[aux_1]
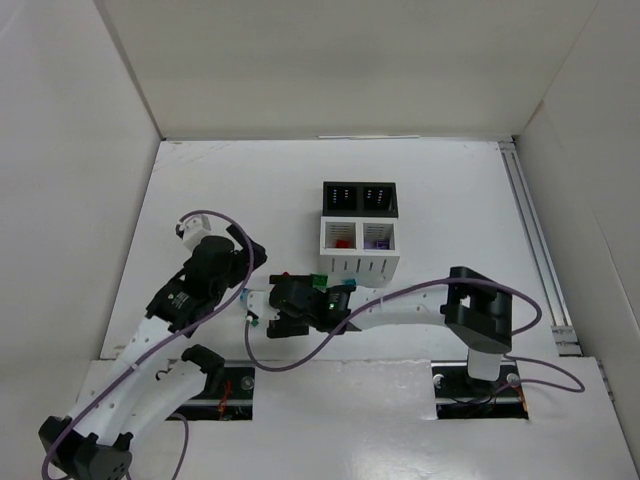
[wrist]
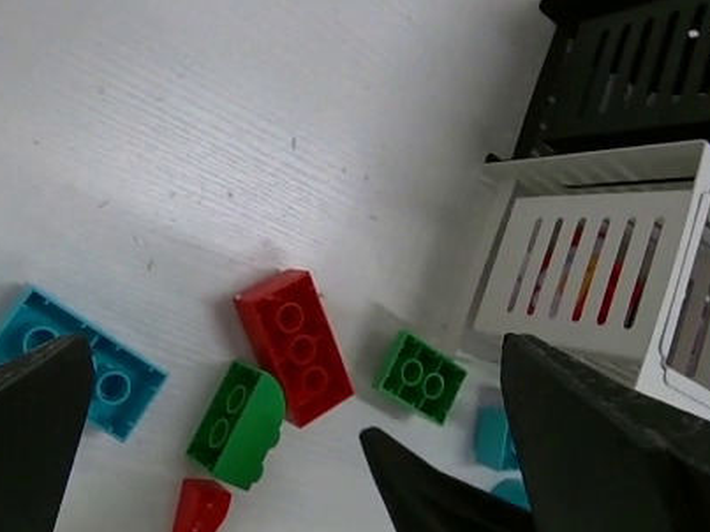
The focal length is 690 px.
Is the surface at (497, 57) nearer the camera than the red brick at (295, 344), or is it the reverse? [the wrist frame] red brick at (295, 344)
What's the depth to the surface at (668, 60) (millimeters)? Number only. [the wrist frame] 325
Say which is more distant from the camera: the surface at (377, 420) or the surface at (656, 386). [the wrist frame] surface at (377, 420)
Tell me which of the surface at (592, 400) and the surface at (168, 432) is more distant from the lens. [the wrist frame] surface at (168, 432)
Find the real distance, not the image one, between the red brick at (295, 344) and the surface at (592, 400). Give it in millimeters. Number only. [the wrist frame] 217
